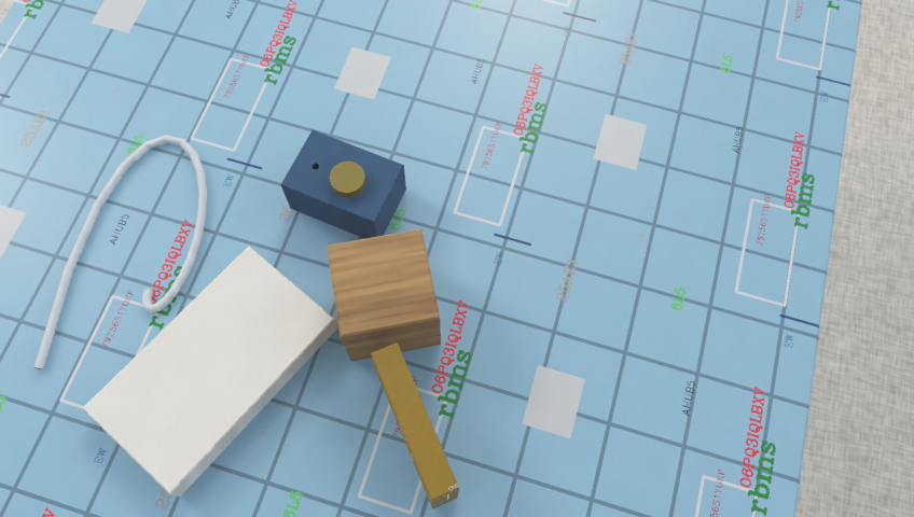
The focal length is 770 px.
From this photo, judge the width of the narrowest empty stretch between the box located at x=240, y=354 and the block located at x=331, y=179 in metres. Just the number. 0.04
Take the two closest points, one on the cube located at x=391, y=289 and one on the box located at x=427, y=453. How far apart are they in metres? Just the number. 0.01
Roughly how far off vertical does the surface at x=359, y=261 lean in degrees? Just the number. 90
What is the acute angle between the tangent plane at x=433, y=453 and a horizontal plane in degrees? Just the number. 0
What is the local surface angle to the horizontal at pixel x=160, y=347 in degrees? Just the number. 0
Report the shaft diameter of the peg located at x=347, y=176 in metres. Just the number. 0.02
